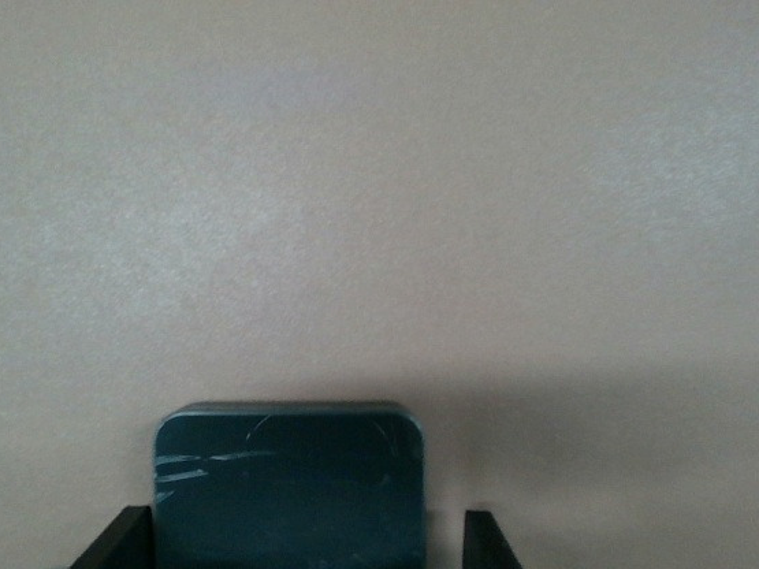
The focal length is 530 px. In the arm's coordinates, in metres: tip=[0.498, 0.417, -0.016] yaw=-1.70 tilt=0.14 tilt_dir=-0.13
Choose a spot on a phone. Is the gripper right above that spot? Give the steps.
Phone: at (291, 540)
Where the gripper would land: (313, 523)
Offset right in the image ≈ -0.004 m
Offset up in the image ≈ 0.002 m
Image right, in the arm's axes = (cos(yaw), sin(yaw)) = (cos(-1.70), sin(-1.70)) = (-0.129, -0.992)
Image up, in the arm's axes = (-sin(yaw), cos(yaw)) = (0.992, -0.129)
Move = offset right × image right + offset up × image up = -0.004 × (-0.129, -0.992) + 0.002 × (0.992, -0.129) = (0.003, 0.004) m
Goal = tip + move = (0.498, 0.417) + (0.003, 0.004) = (0.501, 0.421) m
Length of the move = √(0.003² + 0.004²) = 0.005 m
Lined up (within 0.02 m)? 0.005 < 0.02, so yes
